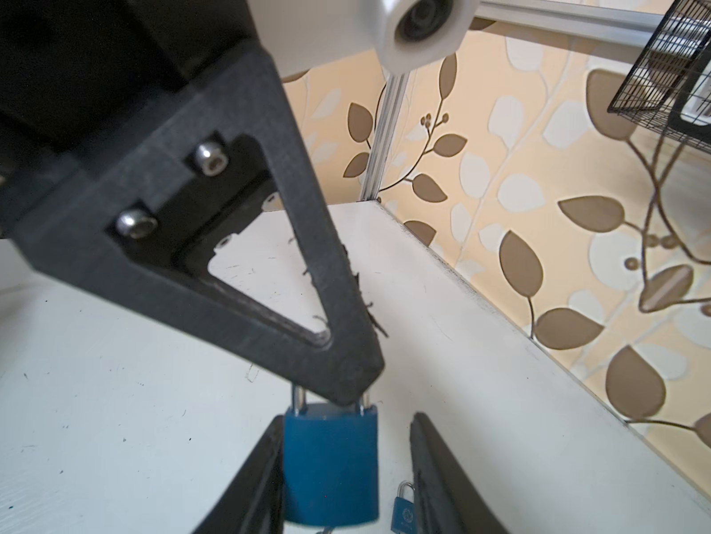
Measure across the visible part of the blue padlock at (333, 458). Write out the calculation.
Real size ≈ 2.4 cm
Edges: (283, 458), (378, 458)
Apparent size = 378 - 283 = 95 px
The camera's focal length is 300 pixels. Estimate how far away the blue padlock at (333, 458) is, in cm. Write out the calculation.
Distance = focal length · real size / apparent size = 300 · 2.4 / 95 = 7.6 cm
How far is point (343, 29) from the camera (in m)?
0.099
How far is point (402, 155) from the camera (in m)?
0.748
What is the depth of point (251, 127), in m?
0.067
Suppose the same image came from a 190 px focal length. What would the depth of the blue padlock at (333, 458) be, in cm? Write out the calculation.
Distance = focal length · real size / apparent size = 190 · 2.4 / 95 = 4.8 cm
